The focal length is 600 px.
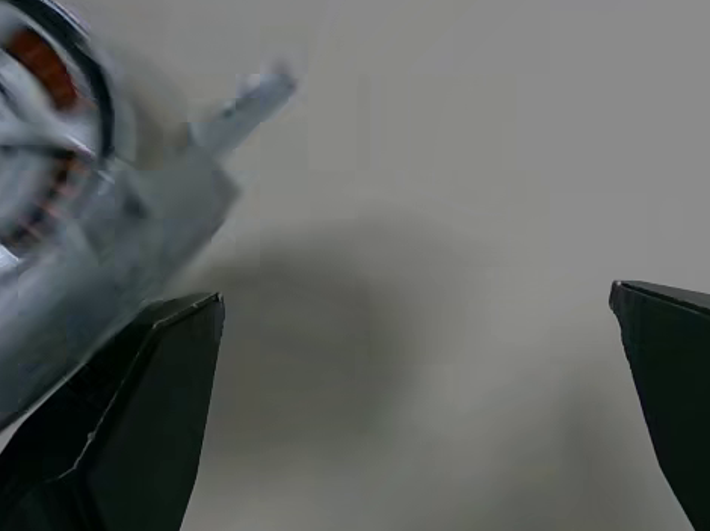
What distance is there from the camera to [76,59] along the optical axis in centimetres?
14.0

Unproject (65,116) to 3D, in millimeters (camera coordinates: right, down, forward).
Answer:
(-69, -35, 138)

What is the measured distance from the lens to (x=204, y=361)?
0.307 ft

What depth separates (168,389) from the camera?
7.8 centimetres

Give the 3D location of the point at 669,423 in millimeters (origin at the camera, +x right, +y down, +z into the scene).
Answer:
(45, 23, 85)

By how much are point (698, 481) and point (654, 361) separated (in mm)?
18

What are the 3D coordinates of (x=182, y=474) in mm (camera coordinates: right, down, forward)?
(-24, 29, 82)

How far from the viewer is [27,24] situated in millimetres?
137

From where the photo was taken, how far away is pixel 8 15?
0.136m

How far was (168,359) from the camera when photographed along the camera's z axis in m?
0.078

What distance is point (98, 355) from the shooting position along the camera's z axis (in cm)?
7.4

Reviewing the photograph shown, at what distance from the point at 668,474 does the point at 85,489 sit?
0.077 meters

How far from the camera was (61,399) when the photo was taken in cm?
6.7

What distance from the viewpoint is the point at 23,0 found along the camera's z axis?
0.450 ft
